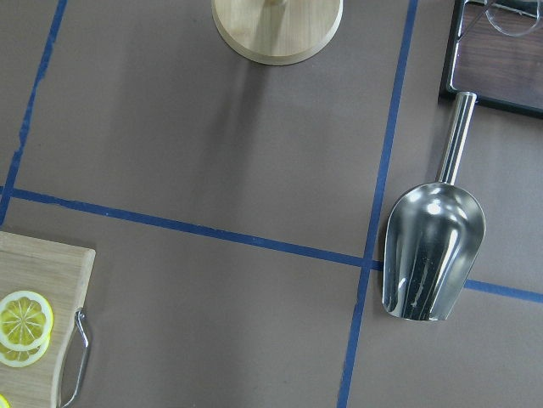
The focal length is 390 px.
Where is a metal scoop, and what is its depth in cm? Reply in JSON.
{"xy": [436, 221], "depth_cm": 40.4}
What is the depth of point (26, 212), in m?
0.422
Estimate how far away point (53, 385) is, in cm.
39.2
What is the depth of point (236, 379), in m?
0.415
